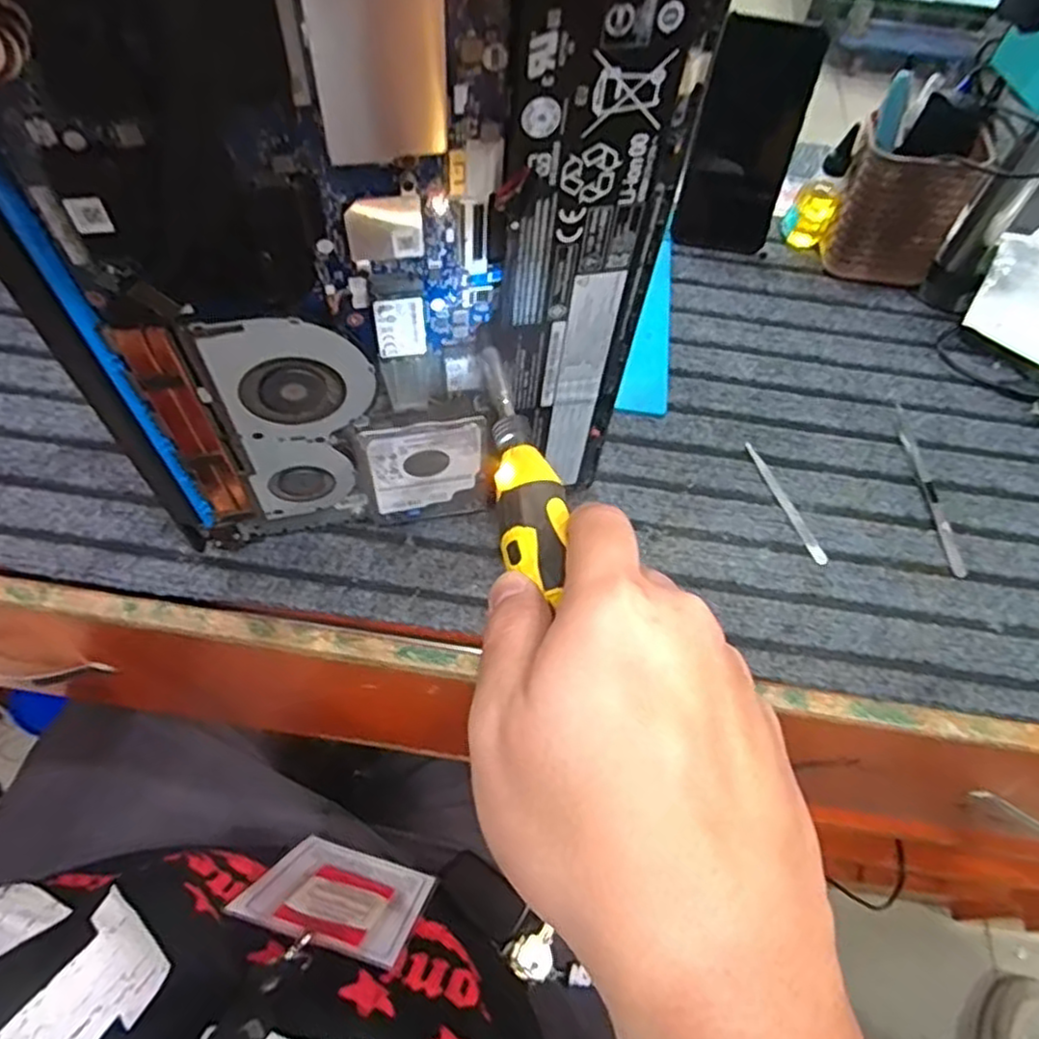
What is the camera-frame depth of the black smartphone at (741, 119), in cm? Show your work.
Opposite edges: (781, 21), (712, 250)
True span parallel to the image plane ≈ 19.0 cm
Span in the image = √((781 − 712)² + (250 − 21)²) = 239 px
Focal length ≈ 710 px
Distance = focal length × true span / span in the image = 710 × 19.0 / 239 = 56.4 cm
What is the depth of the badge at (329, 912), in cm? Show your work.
Opposite edges: (230, 901), (400, 957)
True span parallel to the image plane ≈ 10.7 cm
Span in the image = √((400 − 230)² + (957 − 901)²) = 179 px
Distance = focal length × true span / span in the image = 710 × 10.7 / 179 = 42.4 cm
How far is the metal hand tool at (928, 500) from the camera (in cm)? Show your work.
Opposite edges: (894, 404), (963, 580)
True span parallel to the image plane ≈ 13.0 cm
Span in the image = √((963 − 894)² + (580 − 404)²) = 189 px
Distance = focal length × true span / span in the image = 710 × 13.0 / 189 = 48.8 cm
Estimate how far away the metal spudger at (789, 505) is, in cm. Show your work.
Opposite edges: (746, 442), (824, 566)
True span parallel to the image plane ≈ 9.9 cm
Span in the image = √((824 − 746)² + (566 − 442)²) = 146 px
Distance = focal length × true span / span in the image = 710 × 9.9 / 146 = 48.1 cm
